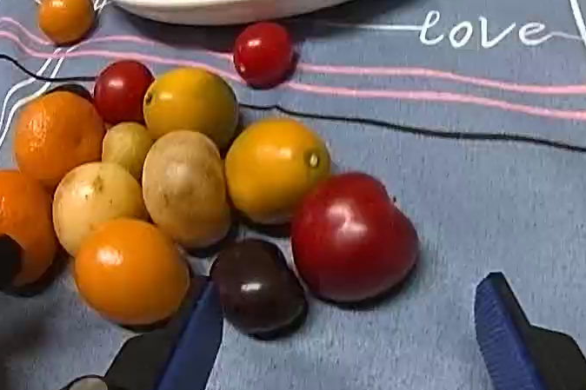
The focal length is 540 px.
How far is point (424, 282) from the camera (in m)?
0.171
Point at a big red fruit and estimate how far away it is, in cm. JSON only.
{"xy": [352, 236], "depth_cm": 15.2}
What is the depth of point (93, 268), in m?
0.153
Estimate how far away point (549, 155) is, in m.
0.197
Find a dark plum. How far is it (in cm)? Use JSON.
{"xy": [259, 286], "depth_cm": 15.4}
